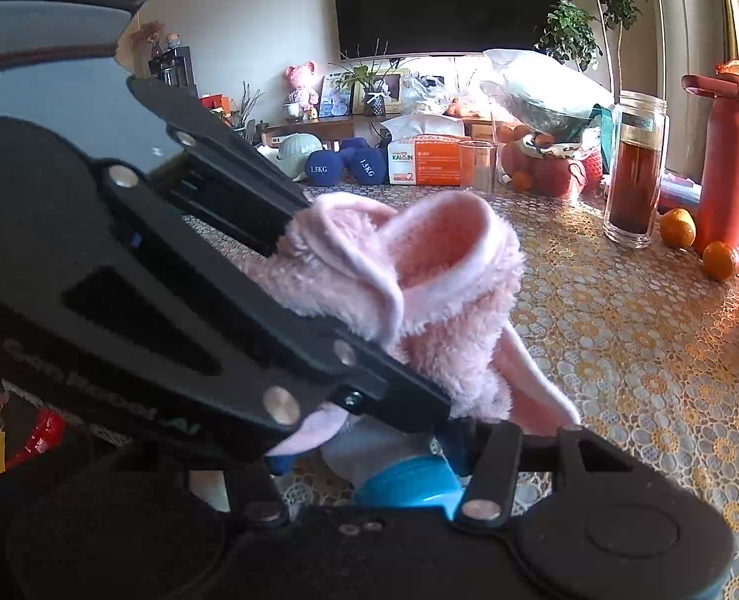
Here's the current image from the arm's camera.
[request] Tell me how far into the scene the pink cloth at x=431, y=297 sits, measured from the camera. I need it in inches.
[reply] 3.6
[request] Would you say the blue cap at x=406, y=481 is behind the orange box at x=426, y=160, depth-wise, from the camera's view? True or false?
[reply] False.
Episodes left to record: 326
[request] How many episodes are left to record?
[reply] There are 326 episodes left to record.
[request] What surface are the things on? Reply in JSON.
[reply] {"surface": "table", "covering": "floral lace-patterned tablecloth"}
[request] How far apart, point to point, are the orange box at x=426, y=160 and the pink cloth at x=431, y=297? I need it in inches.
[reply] 19.6
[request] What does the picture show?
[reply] A black robotic gripper is holding a fluffy pink cloth over a table with a patterned cover.
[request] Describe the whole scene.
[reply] A black gripper holds a fluffy pink cloth above a table covered with a floral, lace-like cloth. Further back on the table are blue dumbbells, an orange and white package, fruit and a clear container of dark liquid. Behind them are a plant, picture frames and a large dark screen in a sunlit room.
